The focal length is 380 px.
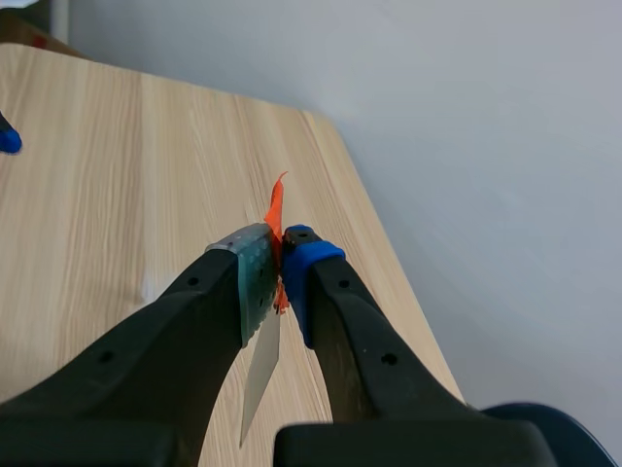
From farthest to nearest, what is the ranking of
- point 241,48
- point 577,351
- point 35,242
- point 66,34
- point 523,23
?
point 577,351, point 66,34, point 241,48, point 523,23, point 35,242

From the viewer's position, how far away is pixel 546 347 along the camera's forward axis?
1049 millimetres

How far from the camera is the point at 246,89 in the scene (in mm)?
867

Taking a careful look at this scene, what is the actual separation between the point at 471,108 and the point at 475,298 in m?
0.521

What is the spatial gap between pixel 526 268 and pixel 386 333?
0.981 m

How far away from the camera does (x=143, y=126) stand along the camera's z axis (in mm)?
588

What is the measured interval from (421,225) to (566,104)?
0.389 metres

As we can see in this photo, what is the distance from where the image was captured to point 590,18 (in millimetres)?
601

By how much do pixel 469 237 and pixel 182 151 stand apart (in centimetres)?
68.0

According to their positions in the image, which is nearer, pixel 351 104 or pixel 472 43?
pixel 472 43

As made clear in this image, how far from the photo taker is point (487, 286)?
0.986 meters

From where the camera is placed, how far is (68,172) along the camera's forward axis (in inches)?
18.90

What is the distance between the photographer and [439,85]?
738 millimetres

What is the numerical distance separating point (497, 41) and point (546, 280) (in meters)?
0.575

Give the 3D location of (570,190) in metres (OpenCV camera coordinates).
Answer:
(0.523, -0.084, 0.773)

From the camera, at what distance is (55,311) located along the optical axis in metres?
0.373

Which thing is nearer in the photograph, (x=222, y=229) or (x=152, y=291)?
(x=152, y=291)

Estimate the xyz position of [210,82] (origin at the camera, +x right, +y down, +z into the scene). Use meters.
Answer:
(-0.247, -0.345, 0.879)

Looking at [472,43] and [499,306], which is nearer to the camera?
[472,43]

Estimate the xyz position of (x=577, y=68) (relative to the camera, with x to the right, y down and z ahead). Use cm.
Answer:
(44.9, -27.9, 64.6)

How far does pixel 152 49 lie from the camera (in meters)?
0.873

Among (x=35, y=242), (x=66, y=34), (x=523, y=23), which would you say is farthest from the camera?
(x=66, y=34)

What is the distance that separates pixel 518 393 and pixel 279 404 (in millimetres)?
1099
